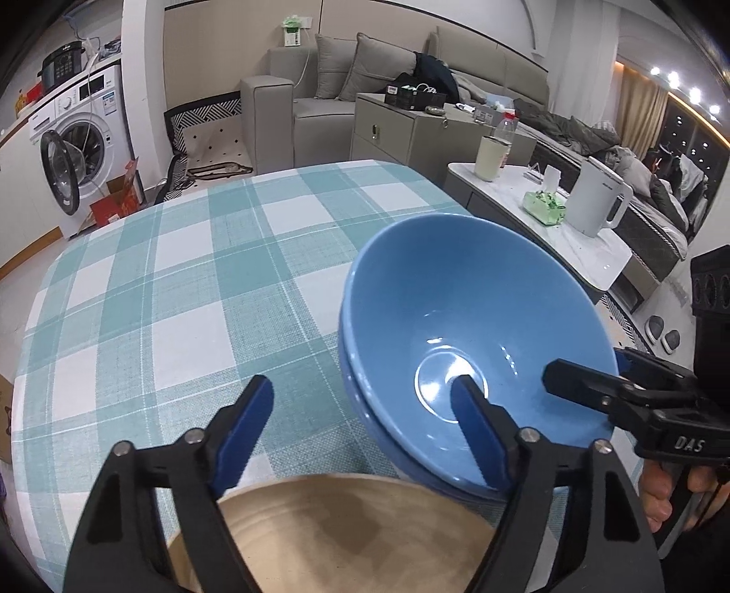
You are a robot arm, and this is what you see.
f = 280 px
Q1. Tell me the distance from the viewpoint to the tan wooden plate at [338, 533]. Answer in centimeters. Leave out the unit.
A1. 12.1

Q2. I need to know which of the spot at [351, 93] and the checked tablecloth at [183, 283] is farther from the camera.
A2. spot at [351, 93]

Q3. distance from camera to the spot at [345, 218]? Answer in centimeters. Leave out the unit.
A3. 34.2

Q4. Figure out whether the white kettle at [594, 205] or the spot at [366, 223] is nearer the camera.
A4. spot at [366, 223]

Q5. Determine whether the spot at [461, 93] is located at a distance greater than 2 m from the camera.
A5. nope

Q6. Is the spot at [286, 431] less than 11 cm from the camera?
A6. nope

